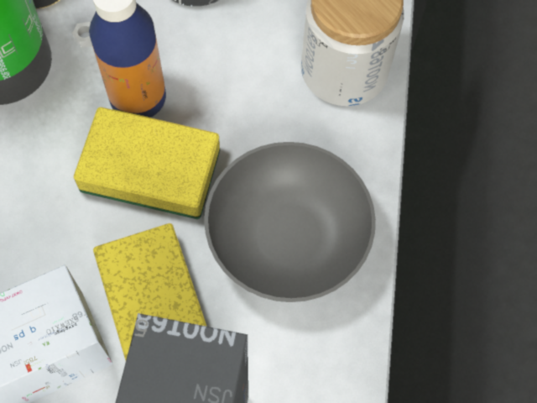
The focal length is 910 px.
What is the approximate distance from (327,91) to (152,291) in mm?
227

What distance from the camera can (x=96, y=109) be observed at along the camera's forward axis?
30.03 inches

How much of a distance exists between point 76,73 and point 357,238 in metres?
0.290

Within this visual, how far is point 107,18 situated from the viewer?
66.3 centimetres

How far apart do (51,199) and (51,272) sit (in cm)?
11.8

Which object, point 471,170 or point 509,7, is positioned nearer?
point 509,7

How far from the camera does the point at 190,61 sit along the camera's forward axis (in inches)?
32.03

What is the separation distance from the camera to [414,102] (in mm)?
1357

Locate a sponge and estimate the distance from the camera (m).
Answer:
(147, 280), 0.711 m

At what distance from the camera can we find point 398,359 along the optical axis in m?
1.209

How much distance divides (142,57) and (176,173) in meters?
0.098

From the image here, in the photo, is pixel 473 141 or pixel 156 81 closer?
pixel 156 81

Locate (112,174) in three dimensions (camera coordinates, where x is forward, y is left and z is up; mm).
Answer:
(739, 127, 22)

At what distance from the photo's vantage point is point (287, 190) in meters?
0.762

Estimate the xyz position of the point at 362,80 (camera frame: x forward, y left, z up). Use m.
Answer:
(0.753, -0.077, 0.100)

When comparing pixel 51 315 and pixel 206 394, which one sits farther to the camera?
pixel 51 315

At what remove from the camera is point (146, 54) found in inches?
27.75

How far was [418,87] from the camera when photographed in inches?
52.24
